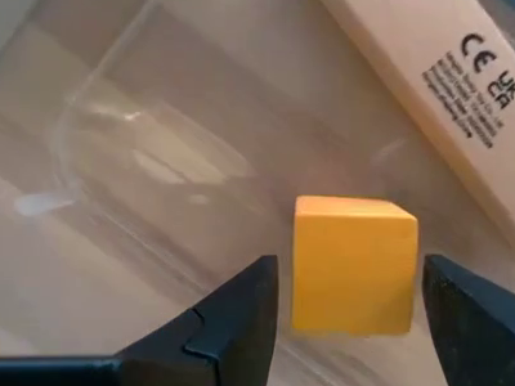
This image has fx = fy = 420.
With the orange-yellow cube near column 354, row 254 as the reference, is the pale wooden bar near column 461, row 110 to its left or right in the image?
right
Relative to the photo, should the orange-yellow cube near column 354, row 254 be pushed down or up so it arrives at the pale wooden bar near column 461, row 110?
up
